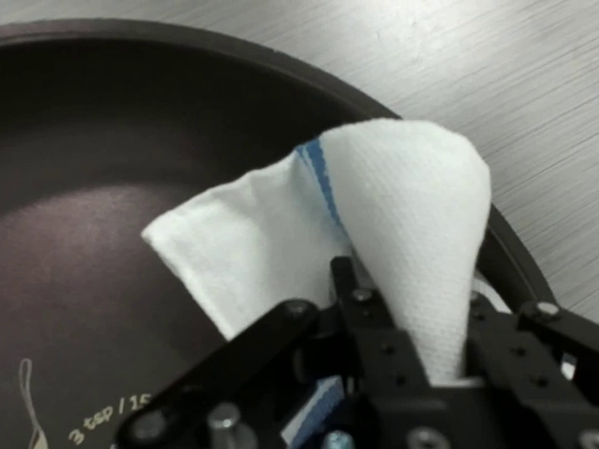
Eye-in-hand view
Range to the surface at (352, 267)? Around 5.9 in.
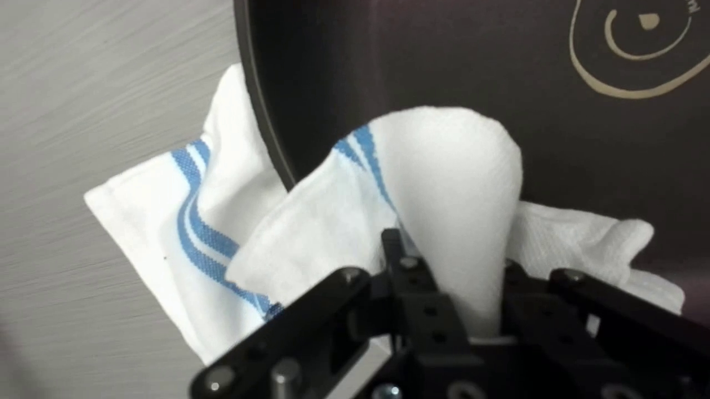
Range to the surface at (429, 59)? Around 8.0 in.
